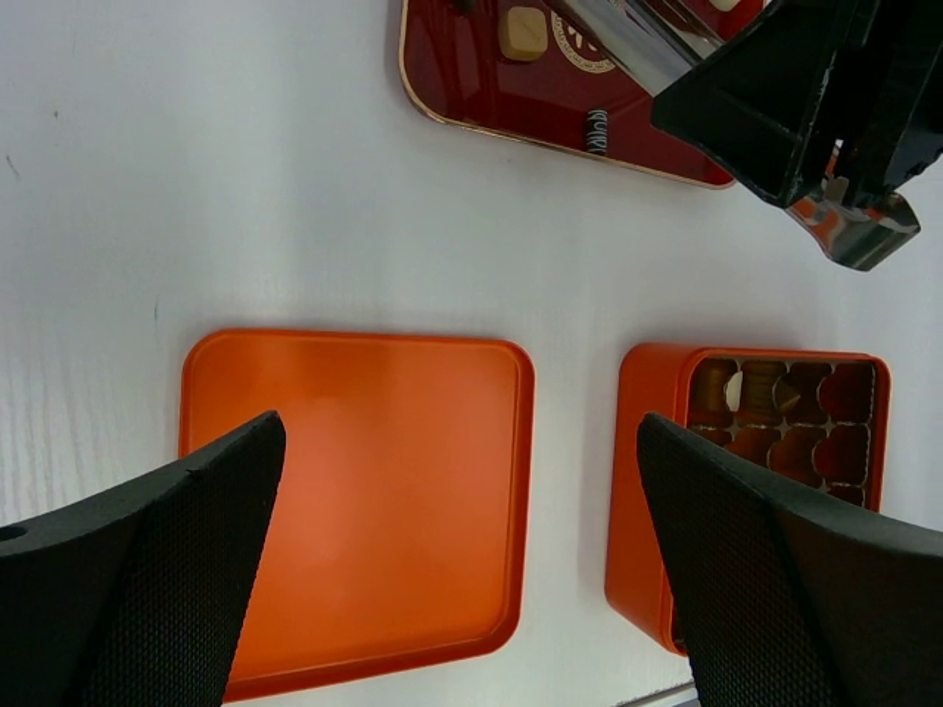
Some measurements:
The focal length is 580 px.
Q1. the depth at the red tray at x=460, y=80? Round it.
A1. Approximately 0.32 metres.

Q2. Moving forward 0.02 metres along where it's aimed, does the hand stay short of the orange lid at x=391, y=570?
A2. Yes.

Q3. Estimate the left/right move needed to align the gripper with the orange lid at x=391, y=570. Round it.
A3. Best guess: 0.04 metres left.

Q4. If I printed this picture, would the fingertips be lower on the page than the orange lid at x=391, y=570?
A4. No.

